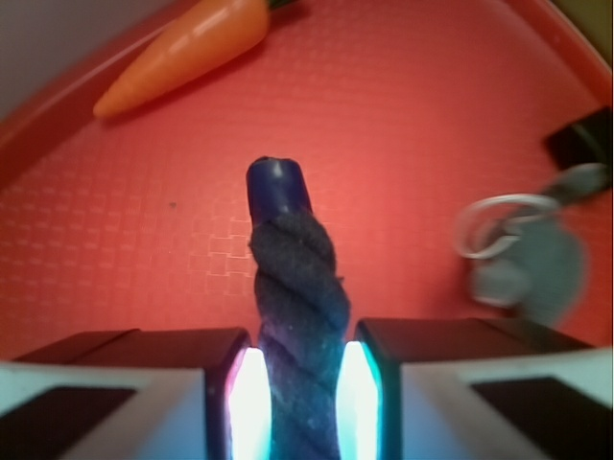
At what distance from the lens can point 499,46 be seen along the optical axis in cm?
18.9

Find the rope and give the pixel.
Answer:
[299,307]

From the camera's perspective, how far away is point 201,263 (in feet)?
0.499

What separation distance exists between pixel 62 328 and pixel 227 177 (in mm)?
108

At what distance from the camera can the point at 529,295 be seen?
0.132m

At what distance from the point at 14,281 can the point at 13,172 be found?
5.6 centimetres

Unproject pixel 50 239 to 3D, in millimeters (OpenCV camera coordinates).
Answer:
(-119, 2, 149)

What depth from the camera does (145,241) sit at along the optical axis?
15.2 centimetres

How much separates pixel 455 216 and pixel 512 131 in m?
0.069

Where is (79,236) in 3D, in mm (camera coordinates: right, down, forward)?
(-104, 1, 150)

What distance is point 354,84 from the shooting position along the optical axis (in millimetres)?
175

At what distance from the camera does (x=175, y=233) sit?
0.153 metres

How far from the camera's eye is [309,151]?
0.165 meters

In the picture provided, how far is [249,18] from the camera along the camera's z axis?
157 millimetres

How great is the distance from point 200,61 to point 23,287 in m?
0.143
